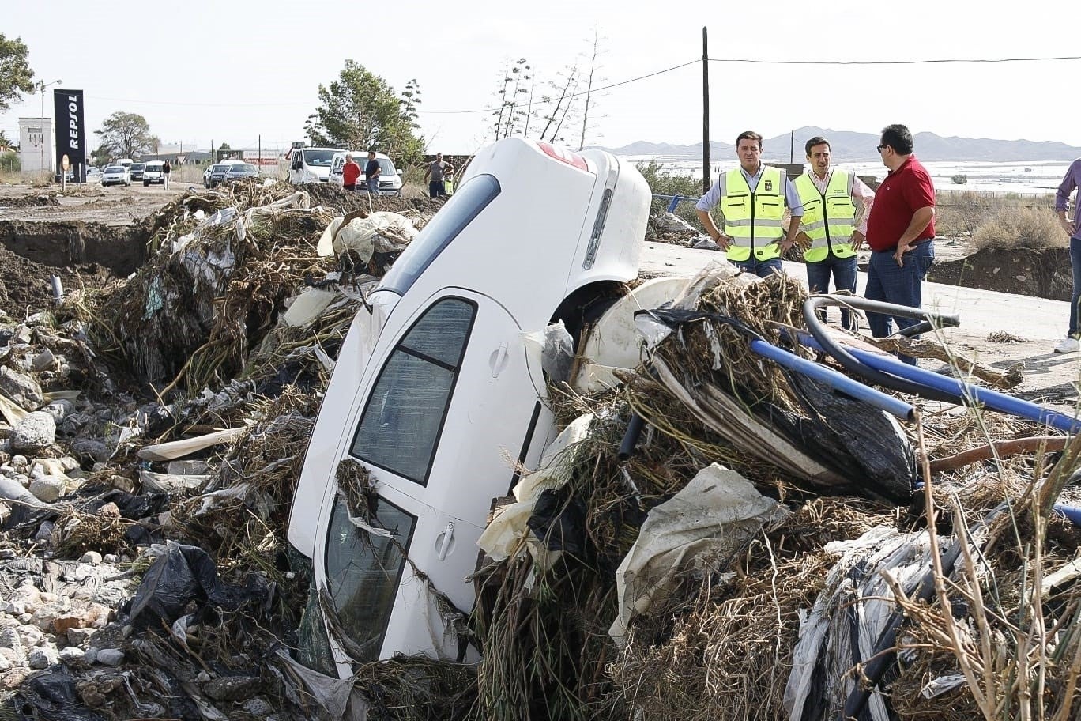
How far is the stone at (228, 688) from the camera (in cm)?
476.2
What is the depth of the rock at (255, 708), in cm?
469.1
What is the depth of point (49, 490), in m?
7.398
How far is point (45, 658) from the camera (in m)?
4.906
